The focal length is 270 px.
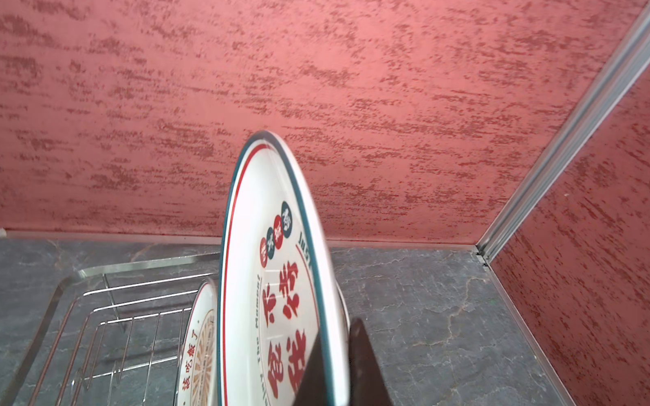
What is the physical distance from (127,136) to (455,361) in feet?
1.977

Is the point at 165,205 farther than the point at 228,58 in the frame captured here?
Yes

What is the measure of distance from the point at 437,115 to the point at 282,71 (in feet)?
0.833

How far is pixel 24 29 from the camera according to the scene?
1.026 feet

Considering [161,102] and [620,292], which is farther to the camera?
[620,292]

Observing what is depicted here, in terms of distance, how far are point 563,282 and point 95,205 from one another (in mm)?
858

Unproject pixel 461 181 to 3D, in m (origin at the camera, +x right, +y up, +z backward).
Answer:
(0.274, 0.041, -0.537)

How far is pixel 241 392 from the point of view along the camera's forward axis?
201 mm

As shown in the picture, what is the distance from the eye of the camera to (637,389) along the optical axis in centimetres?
40.5

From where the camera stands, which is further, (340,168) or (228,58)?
(340,168)

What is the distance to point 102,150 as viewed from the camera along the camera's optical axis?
1.383 feet

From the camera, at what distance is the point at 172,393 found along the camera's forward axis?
37.5cm

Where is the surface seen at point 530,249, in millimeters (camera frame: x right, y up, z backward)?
(439, -91, -574)

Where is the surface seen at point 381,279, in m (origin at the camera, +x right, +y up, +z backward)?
(0.111, -0.137, -0.541)

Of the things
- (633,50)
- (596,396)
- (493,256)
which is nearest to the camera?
(633,50)

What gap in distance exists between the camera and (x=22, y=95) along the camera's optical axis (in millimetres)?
361

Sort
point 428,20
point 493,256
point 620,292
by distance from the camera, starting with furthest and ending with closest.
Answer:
point 493,256 > point 620,292 > point 428,20

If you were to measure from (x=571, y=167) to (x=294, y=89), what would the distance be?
52.6 cm

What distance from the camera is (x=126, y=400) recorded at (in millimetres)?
365

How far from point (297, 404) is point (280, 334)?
3.63 inches

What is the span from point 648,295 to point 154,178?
77.3 centimetres

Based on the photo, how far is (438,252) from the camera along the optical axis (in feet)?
2.016

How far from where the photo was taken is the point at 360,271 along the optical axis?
0.548 metres
